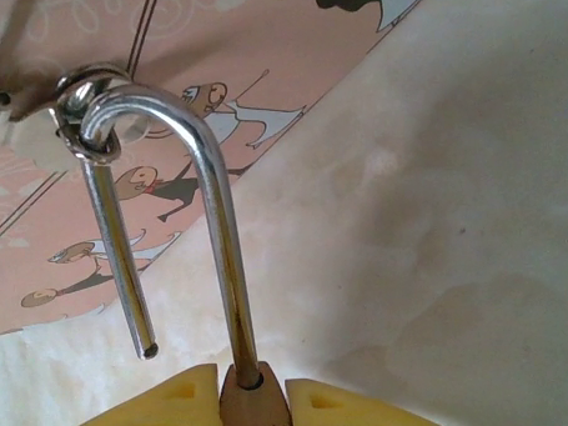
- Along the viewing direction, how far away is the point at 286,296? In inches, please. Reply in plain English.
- The point at 286,296 sits 4.8 inches from the camera.
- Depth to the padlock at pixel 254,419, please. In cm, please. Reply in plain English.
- Measured from the camera, the padlock at pixel 254,419 is 8.3 centimeters away.
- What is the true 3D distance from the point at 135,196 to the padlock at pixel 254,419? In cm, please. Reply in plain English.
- Straight-line distance, the point at 135,196 to the padlock at pixel 254,419: 5.8 centimeters.
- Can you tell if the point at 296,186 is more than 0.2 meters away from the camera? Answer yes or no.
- no
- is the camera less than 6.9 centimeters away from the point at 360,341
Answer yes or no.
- no
